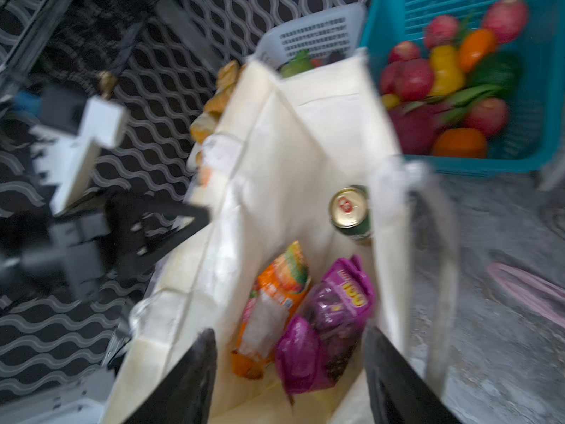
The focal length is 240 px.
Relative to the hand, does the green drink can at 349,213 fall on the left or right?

I'm going with right.

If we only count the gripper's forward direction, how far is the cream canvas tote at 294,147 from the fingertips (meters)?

0.233 meters.

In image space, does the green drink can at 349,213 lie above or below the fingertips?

The green drink can at 349,213 appears above the fingertips in the picture.

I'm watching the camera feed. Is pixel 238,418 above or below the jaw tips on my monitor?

In the camera image, pixel 238,418 is below the jaw tips.

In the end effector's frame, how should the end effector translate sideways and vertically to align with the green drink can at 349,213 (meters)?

It's 0.084 meters right and 0.068 meters down.

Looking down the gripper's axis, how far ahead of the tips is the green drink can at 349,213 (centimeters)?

Close to 22.4 centimeters.

